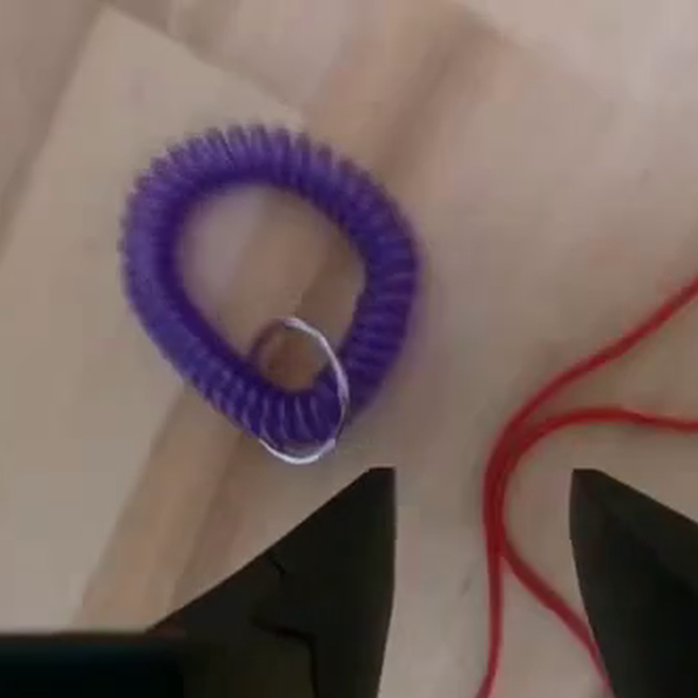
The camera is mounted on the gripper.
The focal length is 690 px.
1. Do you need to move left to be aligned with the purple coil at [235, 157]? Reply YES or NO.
YES
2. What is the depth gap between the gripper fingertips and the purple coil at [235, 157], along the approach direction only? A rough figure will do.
Looking down the gripper's axis, the fingertips are behind the purple coil at [235, 157] by 2 cm.
